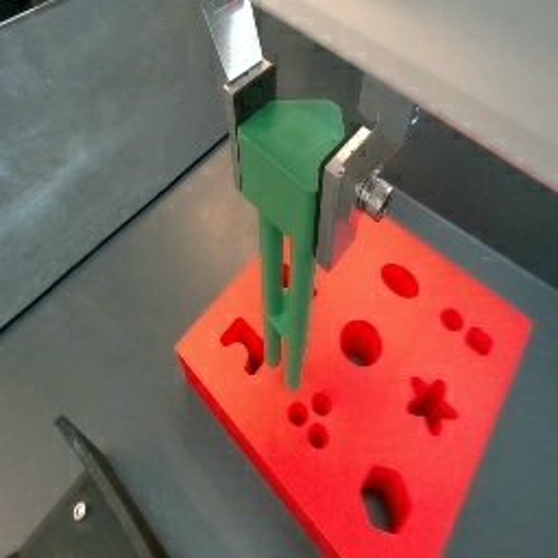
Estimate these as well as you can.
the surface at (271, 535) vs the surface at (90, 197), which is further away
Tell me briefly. I think the surface at (90, 197).
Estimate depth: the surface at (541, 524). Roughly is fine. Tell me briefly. Looks like 28 cm.
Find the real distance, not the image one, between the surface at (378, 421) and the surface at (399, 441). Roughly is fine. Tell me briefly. Roughly 2 cm.
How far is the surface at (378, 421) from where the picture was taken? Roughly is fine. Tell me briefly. The depth is 27 cm.
